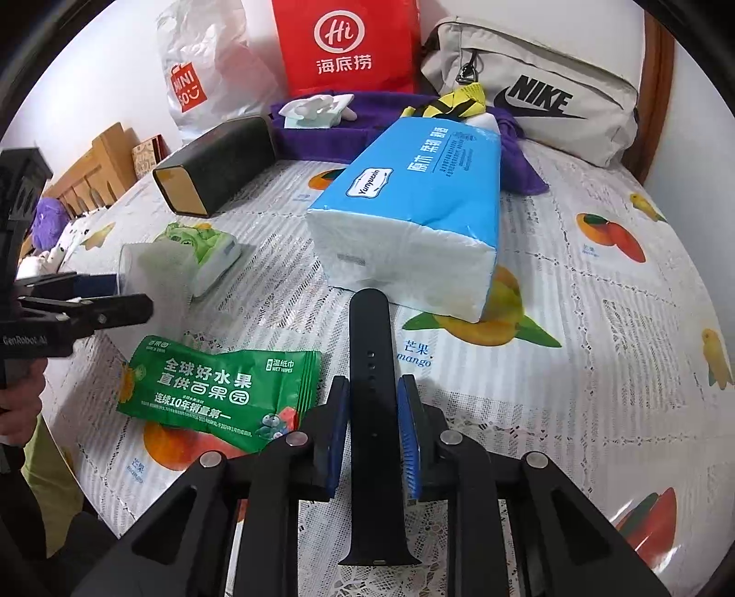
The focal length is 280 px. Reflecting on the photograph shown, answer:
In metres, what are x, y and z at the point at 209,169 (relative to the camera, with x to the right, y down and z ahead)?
(-0.150, -0.130, 0.201)

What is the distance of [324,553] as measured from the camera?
0.082 metres

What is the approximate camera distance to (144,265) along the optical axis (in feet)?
0.406

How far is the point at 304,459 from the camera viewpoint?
0.233 ft

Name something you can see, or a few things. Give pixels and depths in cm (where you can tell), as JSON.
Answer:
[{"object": "fruit-print cloth", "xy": [597, 321], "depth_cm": 13.7}, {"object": "black watch strap", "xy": [372, 367], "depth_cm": 12.5}, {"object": "pouch", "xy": [155, 271], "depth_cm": 12.9}, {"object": "blue tissue pack", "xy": [423, 215], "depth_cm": 11.0}, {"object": "grey Nike bag", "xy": [542, 92]}]

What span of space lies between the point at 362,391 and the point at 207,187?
229 mm

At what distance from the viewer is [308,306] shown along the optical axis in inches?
6.10

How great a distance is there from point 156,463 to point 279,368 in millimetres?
94

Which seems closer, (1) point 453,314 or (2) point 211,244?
(1) point 453,314

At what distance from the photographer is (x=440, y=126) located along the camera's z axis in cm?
16.9

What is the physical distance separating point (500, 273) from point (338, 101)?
12.19 inches

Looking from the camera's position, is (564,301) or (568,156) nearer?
(564,301)

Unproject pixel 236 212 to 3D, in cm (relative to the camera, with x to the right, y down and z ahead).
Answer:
(-12.6, -9.1, 22.5)

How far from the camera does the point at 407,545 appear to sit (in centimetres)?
7.6

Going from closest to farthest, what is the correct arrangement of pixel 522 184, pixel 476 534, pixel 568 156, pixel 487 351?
pixel 476 534 < pixel 487 351 < pixel 522 184 < pixel 568 156

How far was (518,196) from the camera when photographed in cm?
21.5

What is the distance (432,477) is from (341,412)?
39mm

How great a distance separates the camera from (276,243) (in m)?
0.193
